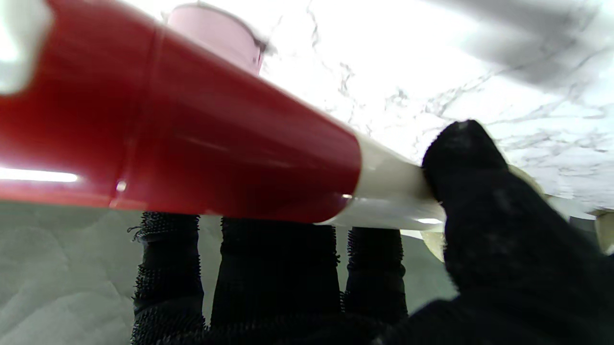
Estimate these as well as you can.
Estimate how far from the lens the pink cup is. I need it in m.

0.173 m

